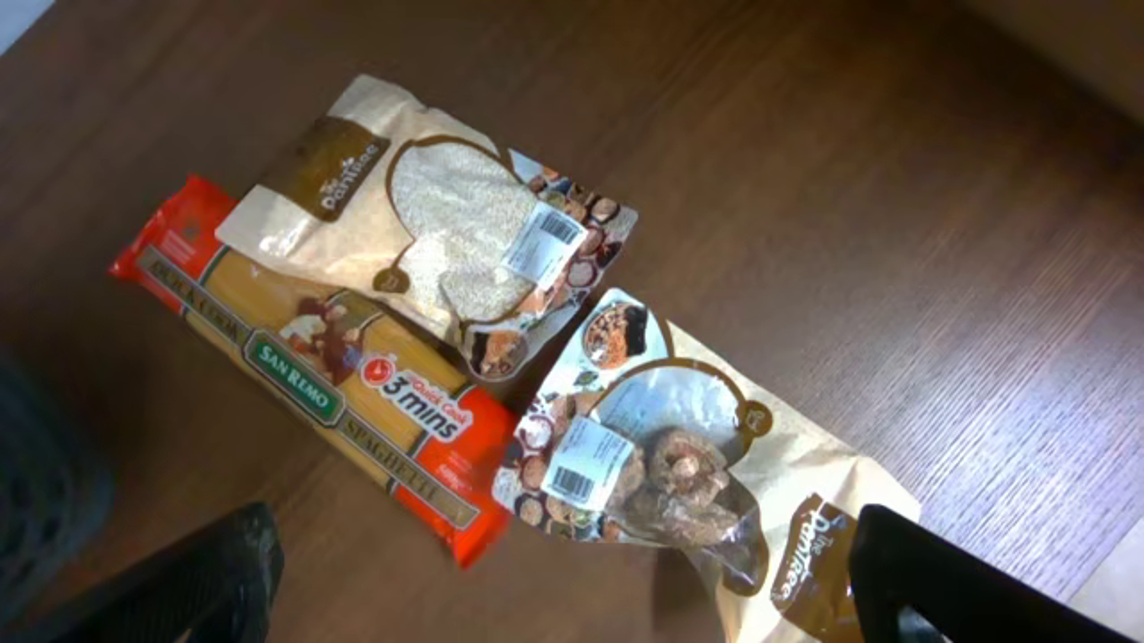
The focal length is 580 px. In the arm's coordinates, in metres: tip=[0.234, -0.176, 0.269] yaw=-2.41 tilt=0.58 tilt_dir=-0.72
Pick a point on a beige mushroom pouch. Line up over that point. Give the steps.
Beige mushroom pouch: pixel (662, 454)
Where the gripper would land: (599, 445)
Gap right in the image ≈ 0.036 m
Gap up in the image ≈ -0.006 m
Image right, in the arm's axes = (cos(yaw), sin(yaw)) = (cos(-2.41), sin(-2.41)) = (-0.744, -0.668)
Image up, in the arm's axes = (-sin(yaw), cos(yaw)) = (0.668, -0.744)
Move = gap right × image right + gap up × image up = 0.036 × (-0.744, -0.668) + (-0.006) × (0.668, -0.744) = (-0.031, -0.020) m
Target = tip + move = (0.234, -0.176) + (-0.031, -0.020) = (0.203, -0.196) m
Distance to move = √((-0.031)² + (-0.020)²) = 0.037 m
Already lined up (within 0.02 m)? 0.037 ≥ 0.02, so no
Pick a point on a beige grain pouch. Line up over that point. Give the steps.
Beige grain pouch: pixel (438, 225)
Where the gripper would land: (599, 445)
Gap right in the image ≈ -0.104 m
Gap up in the image ≈ 0.135 m
Image right, in the arm's axes = (cos(yaw), sin(yaw)) = (cos(-2.41), sin(-2.41)) = (-0.744, -0.668)
Image up, in the arm's axes = (-sin(yaw), cos(yaw)) = (0.668, -0.744)
Move = gap right × image right + gap up × image up = -0.104 × (-0.744, -0.668) + 0.135 × (0.668, -0.744) = (0.168, -0.031) m
Target = tip + move = (0.234, -0.176) + (0.168, -0.031) = (0.402, -0.207) m
Distance to move = √(0.168² + (-0.031)²) = 0.171 m
Already lined up (within 0.02 m)? 0.171 ≥ 0.02, so no
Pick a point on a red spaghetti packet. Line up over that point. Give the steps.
Red spaghetti packet: pixel (340, 386)
Where the gripper would land: (599, 445)
Gap right in the image ≈ -0.159 m
Gap up in the image ≈ 0.033 m
Image right, in the arm's axes = (cos(yaw), sin(yaw)) = (cos(-2.41), sin(-2.41)) = (-0.744, -0.668)
Image up, in the arm's axes = (-sin(yaw), cos(yaw)) = (0.668, -0.744)
Move = gap right × image right + gap up × image up = -0.159 × (-0.744, -0.668) + 0.033 × (0.668, -0.744) = (0.140, 0.082) m
Target = tip + move = (0.234, -0.176) + (0.140, 0.082) = (0.374, -0.094) m
Distance to move = √(0.140² + 0.082²) = 0.162 m
Already lined up (within 0.02 m)? 0.162 ≥ 0.02, so no
